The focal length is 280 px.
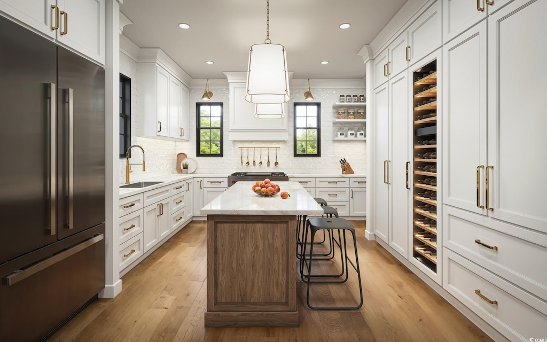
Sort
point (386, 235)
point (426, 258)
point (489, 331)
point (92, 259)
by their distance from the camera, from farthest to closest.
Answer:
point (386, 235) → point (426, 258) → point (92, 259) → point (489, 331)

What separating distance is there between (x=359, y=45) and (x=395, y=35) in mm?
754

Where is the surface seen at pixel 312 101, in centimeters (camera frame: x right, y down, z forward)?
(78, -139, 569)

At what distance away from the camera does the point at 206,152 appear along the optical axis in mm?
5734

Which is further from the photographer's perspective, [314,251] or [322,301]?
[314,251]

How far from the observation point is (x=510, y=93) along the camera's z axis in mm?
1643

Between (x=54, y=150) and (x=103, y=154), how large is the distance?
0.52 m

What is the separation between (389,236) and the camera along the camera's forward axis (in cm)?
343

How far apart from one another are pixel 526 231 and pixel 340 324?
125 centimetres

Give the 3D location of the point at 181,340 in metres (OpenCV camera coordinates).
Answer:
(-0.58, 1.08, 1.80)

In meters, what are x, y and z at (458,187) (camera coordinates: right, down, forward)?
(1.39, 0.13, 2.14)

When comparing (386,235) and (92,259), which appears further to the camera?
(386,235)

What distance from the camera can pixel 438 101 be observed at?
7.80ft

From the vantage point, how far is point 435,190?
251cm

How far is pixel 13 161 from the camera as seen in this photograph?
1.49 metres

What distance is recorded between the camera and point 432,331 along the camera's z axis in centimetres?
189

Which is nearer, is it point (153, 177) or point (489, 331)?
point (489, 331)

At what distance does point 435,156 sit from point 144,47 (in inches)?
154

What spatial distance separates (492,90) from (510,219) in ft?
2.59

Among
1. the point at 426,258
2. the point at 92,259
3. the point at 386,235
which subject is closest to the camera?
the point at 92,259

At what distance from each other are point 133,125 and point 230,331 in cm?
319

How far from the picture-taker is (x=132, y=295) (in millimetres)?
2406

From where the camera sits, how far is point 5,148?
4.75ft
